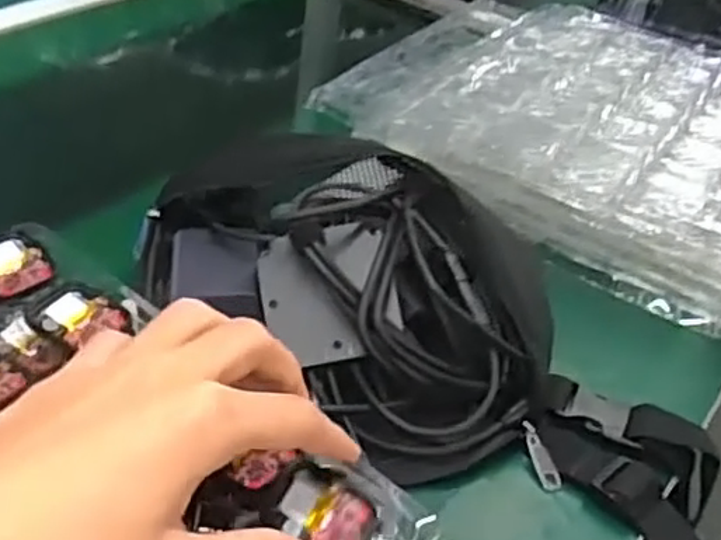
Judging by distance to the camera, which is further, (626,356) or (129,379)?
(626,356)

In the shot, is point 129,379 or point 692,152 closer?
point 129,379

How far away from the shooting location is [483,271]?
0.514 meters

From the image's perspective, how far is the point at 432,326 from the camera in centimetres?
51.8

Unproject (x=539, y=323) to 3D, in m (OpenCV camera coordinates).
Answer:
(0.108, 0.034, 0.526)

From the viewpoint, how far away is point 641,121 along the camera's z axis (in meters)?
0.651

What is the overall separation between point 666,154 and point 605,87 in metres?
0.096

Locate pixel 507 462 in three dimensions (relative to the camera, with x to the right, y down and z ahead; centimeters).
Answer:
(8.4, 11.2, 49.2)

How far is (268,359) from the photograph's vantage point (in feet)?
1.085

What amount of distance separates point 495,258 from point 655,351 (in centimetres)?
15.9

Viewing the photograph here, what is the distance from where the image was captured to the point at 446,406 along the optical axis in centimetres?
50.4

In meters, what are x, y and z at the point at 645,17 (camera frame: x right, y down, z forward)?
(0.302, -0.264, 0.956)

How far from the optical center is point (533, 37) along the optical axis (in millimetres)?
788

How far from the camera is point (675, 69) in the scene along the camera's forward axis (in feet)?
2.532

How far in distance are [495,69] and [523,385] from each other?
0.990 ft

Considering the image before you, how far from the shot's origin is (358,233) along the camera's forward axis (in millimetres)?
488

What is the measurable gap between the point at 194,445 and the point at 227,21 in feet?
3.778

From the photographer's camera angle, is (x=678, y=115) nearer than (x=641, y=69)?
Yes

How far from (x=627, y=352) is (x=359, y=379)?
0.209 meters

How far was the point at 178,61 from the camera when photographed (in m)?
1.315

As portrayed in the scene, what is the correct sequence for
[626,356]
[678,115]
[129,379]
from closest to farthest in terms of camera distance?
[129,379] → [626,356] → [678,115]

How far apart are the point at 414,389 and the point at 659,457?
0.488 feet

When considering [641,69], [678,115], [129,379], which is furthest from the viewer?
[641,69]
